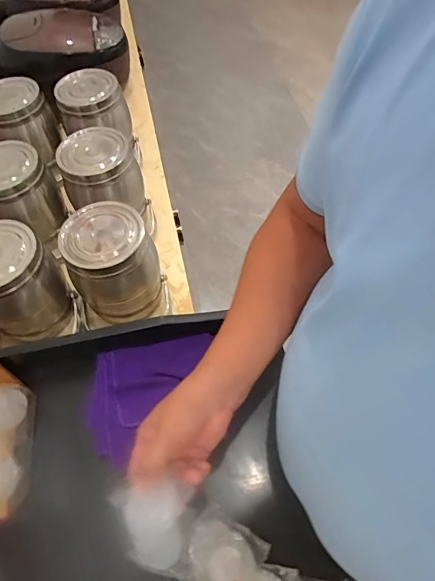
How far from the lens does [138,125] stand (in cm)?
102.1

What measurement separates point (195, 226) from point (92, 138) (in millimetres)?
1152

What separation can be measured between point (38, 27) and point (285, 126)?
155.8 centimetres

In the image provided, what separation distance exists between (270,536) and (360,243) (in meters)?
0.393

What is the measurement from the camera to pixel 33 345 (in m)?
0.555

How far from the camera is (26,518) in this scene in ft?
1.950

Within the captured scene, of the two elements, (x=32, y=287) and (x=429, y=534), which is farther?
(x=32, y=287)

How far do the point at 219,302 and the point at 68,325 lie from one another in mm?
972

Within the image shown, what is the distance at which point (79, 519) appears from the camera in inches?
24.25

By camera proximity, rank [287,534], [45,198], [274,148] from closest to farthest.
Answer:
1. [287,534]
2. [45,198]
3. [274,148]

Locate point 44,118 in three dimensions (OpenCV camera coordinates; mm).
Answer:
(-365, -363, 843)

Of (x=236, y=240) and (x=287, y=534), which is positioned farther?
(x=236, y=240)

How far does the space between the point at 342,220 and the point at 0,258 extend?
52.3 centimetres

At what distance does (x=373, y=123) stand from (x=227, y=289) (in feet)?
4.857

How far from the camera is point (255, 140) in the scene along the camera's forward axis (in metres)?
2.243

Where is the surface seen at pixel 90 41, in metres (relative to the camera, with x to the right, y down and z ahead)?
(-0.311, -0.606, 0.962)

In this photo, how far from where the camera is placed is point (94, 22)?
99.4 centimetres

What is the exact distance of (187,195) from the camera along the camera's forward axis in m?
2.013

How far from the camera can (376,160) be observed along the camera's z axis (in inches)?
9.50

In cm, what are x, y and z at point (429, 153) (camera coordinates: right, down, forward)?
(10.9, -7.1, 20.9)

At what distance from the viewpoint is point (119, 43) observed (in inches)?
37.47

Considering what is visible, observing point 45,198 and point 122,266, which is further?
point 45,198

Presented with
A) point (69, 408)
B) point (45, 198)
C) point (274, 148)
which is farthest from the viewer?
point (274, 148)
